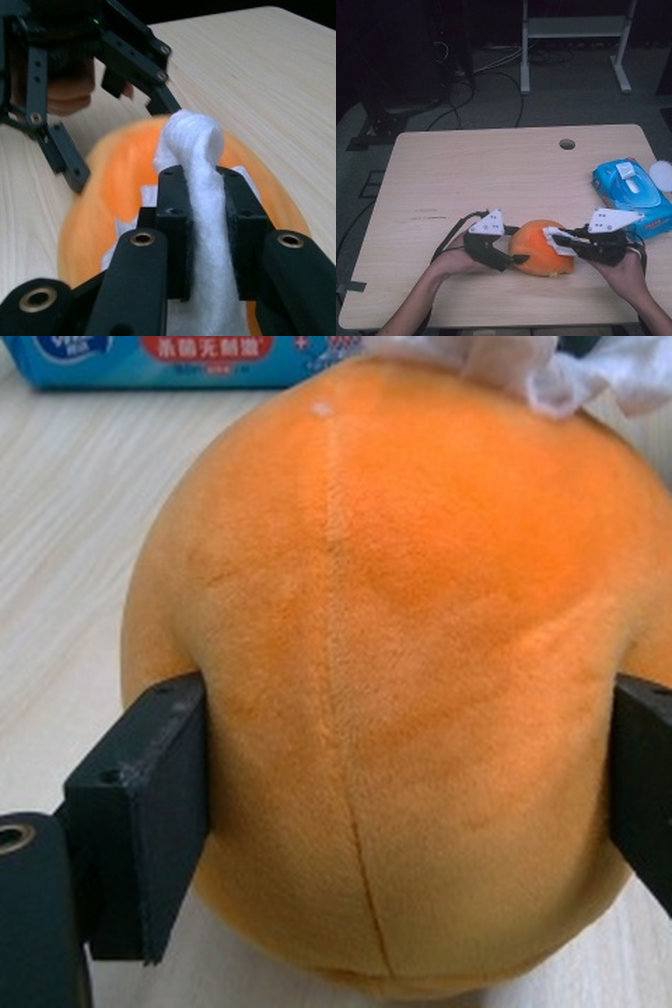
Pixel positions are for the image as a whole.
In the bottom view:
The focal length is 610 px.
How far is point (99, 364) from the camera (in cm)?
28.9
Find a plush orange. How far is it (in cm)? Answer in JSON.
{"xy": [415, 657], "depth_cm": 7.5}
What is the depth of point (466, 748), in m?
0.07
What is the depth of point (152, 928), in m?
0.07
